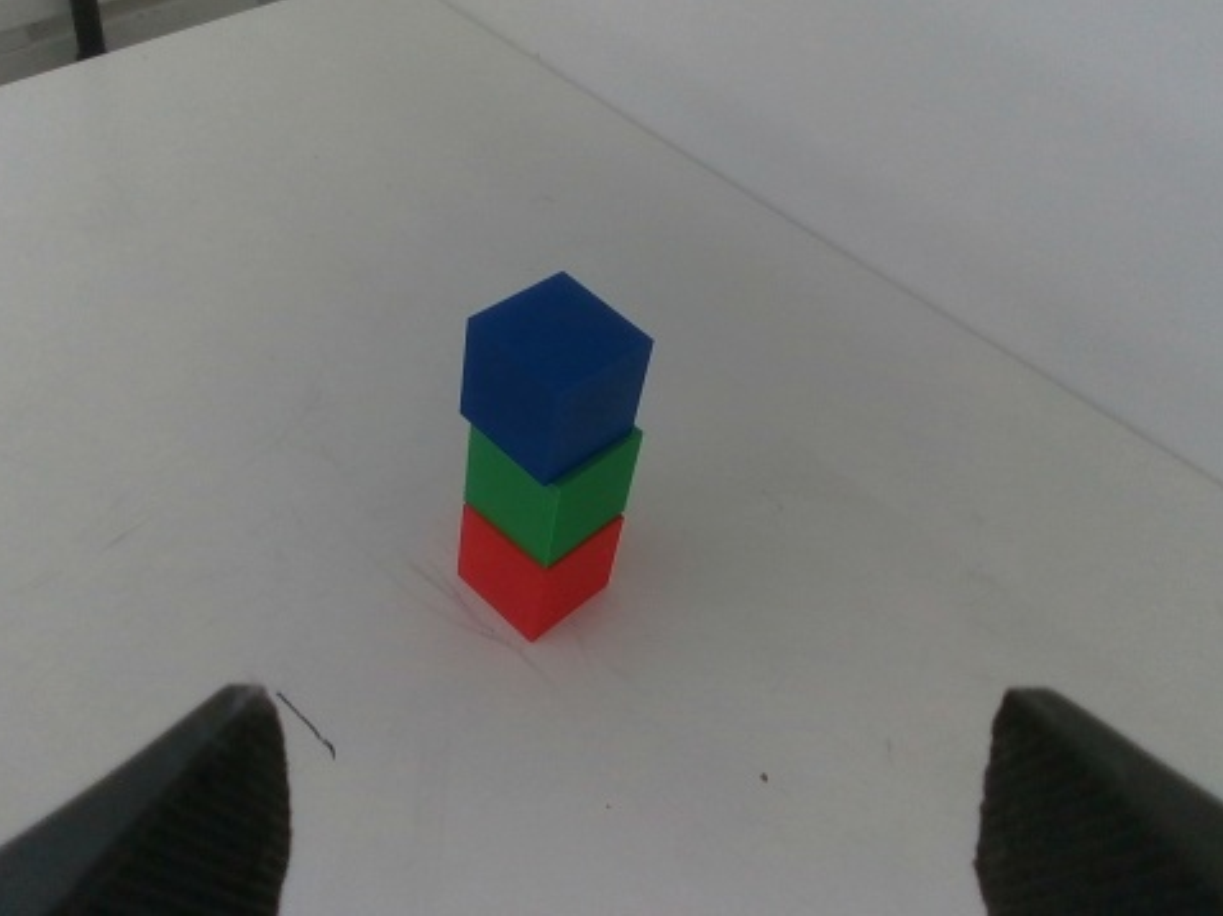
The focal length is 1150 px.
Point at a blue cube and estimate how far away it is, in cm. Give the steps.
Pixel: (556, 367)
Endpoints: (479, 312), (622, 433)
Size in pixels = sqrt((622 - 479)^2 + (433 - 312)^2) = 187 px
True size ≈ 7.3 cm
Depth = focal length * true size / size in pixels = 1150 * 7.3 / 187 = 44.9 cm
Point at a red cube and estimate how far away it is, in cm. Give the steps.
Pixel: (533, 592)
Endpoints: (458, 568), (608, 580)
Size in pixels = sqrt((608 - 458)^2 + (580 - 568)^2) = 150 px
True size ≈ 6.8 cm
Depth = focal length * true size / size in pixels = 1150 * 6.8 / 150 = 52.1 cm
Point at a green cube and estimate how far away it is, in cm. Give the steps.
Pixel: (543, 515)
Endpoints: (466, 496), (625, 496)
Size in pixels = 625 - 466 = 159 px
True size ≈ 6.6 cm
Depth = focal length * true size / size in pixels = 1150 * 6.6 / 159 = 47.7 cm
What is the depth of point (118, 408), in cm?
56.8
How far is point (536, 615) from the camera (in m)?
0.496
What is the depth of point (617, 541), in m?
0.510
